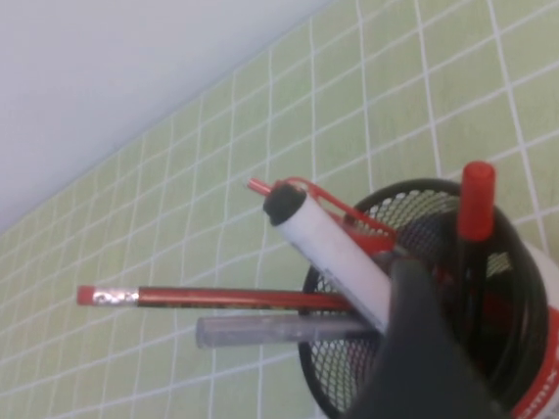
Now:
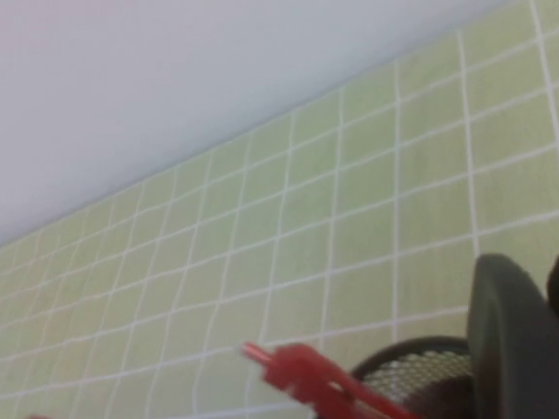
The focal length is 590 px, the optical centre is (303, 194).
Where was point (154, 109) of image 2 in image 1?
[142, 63]
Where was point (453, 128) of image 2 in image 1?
[409, 37]
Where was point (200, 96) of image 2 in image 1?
[182, 45]
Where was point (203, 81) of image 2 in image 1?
[183, 30]
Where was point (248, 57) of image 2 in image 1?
[220, 0]
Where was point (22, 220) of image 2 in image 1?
[38, 188]
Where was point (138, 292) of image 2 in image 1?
[153, 229]
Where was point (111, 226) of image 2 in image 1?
[120, 179]
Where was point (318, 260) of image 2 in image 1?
[305, 172]
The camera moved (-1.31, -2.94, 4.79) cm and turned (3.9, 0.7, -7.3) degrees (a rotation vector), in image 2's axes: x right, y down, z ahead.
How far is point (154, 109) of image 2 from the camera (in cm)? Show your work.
Same point in image 1: (142, 63)
Lens distortion: small
Without the rotation = (142, 63) rotated by (-3.9, -0.7, 7.3) degrees = (152, 85)
Disparity in y = 85 - 109 = -24 px
Pixels from centre = 85 - 194 = -109 px
Depth = (focal length · move down - pixels from centre · move ahead) / disparity = (590 · (-2.94) - (-109) · 4.79) / (-24) = (-1734.6 - (-522.11)) / (-24) = -1212.49 / (-24) = 50.5 cm
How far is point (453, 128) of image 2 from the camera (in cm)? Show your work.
Same point in image 1: (409, 37)
Lens distortion: small
Without the rotation = (409, 37) rotated by (-3.9, -0.7, 7.3) degrees = (416, 93)
Disparity in x = 416 - 453 = -37 px
Pixels from centre = 416 - 303 = 113 px
Depth = (focal length · move right - pixels from centre · move ahead) / disparity = (590 · (-1.31) - 113 · 4.79) / (-37) = (-772.9 - 541.27) / (-37) = -1314.17 / (-37) = 35.5 cm
